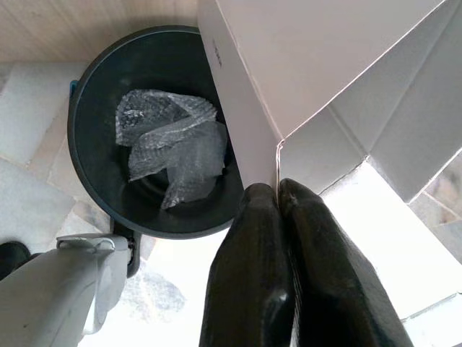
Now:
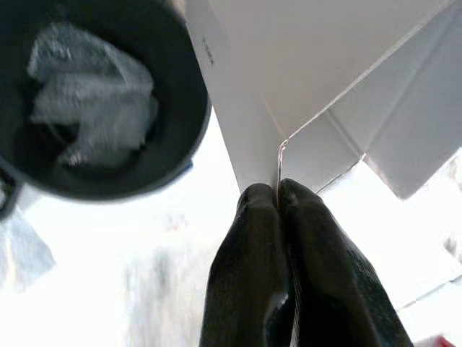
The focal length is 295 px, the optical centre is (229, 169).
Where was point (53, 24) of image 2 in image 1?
[124, 97]
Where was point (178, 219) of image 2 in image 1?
hidden
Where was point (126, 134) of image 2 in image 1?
[208, 164]
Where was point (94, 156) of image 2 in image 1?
[188, 193]
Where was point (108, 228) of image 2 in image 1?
hidden
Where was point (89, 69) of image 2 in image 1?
[160, 121]
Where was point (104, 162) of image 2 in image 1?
[198, 196]
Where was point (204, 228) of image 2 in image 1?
hidden
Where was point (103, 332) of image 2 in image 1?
out of view
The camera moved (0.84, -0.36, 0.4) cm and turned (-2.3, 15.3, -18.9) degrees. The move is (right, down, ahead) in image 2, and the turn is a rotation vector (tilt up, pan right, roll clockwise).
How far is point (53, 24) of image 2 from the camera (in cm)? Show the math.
Match in image 1: (124, 97)
Lens distortion: small
With the camera's turn undone = (124, 97) rotated by (2.3, -15.3, 18.9) degrees = (60, 25)
Parallax in x = 60 − 53 = 7 px, too small to triangulate
Depth ≈ 43.6 cm
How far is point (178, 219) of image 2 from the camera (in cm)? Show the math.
Match in image 1: hidden, so can't triangulate
Depth ≈ 74.3 cm
